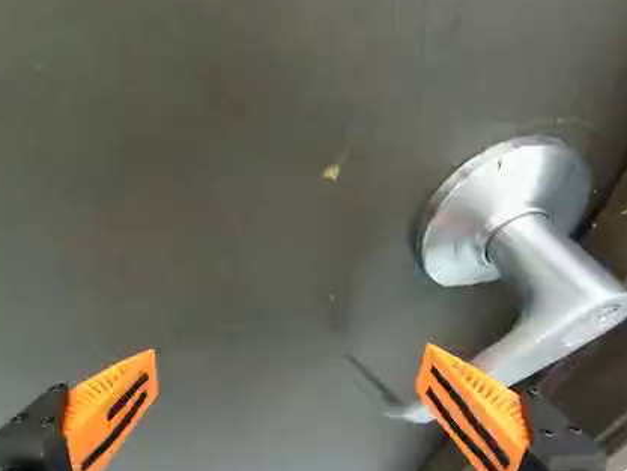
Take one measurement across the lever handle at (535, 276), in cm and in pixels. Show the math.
Actual size ≈ 9.2 cm
Edges: (474, 156), (573, 351)
Size in pixels = √((573 - 474)² + (351 - 156)²) = 219 px
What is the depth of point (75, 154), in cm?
13.7
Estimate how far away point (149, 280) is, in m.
0.180
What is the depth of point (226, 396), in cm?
25.9
